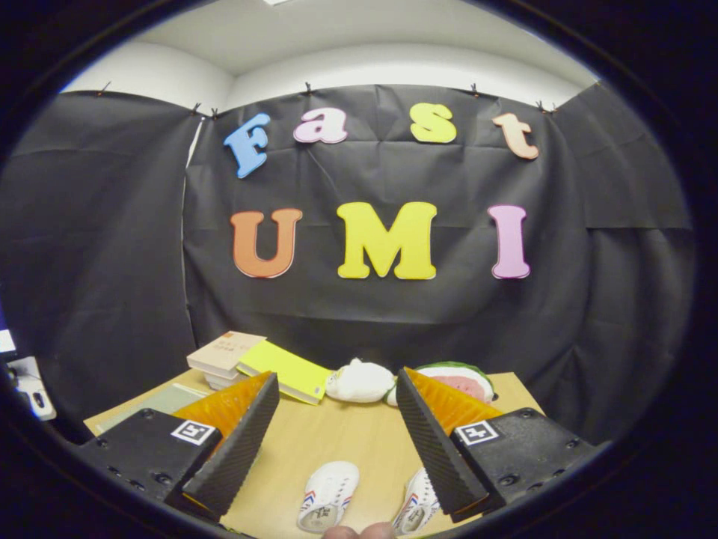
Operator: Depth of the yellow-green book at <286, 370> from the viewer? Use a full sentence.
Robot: The yellow-green book at <286, 370> is at a depth of 0.596 metres.
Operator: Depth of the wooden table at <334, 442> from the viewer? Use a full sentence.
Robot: The wooden table at <334, 442> is at a depth of 0.398 metres.
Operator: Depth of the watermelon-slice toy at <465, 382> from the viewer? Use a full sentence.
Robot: The watermelon-slice toy at <465, 382> is at a depth of 0.484 metres.
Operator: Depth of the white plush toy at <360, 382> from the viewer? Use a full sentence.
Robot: The white plush toy at <360, 382> is at a depth of 0.561 metres.
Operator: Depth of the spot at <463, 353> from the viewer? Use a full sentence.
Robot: The spot at <463, 353> is at a depth of 0.802 metres.
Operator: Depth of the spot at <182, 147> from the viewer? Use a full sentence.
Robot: The spot at <182, 147> is at a depth of 0.864 metres.
